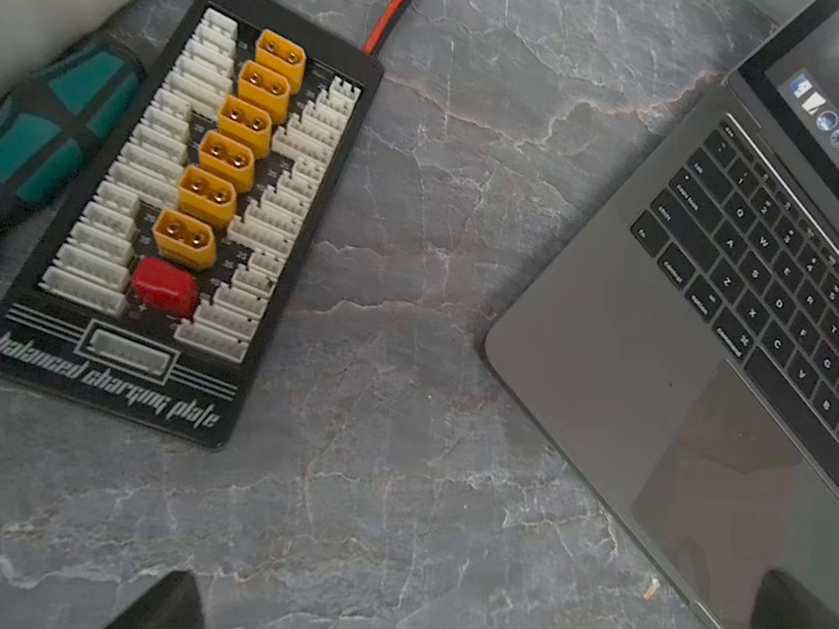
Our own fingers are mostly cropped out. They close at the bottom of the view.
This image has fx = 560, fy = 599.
### Project the fingertip-to-green-handled screwdriver at x=12, y=166 vector onto the approach axis: how long is it?
8.9 centimetres

### How far away is the charging plate at x=183, y=209 from the hand's fingertips?
13.7 centimetres

### To get my fingers lined up with the green-handled screwdriver at x=12, y=166, which way and how far do I move sideways?
12.7 centimetres to the left

### vertical distance from gripper axis to the green-handled screwdriver at x=12, y=166 (gripper frame)?
4.7 centimetres up

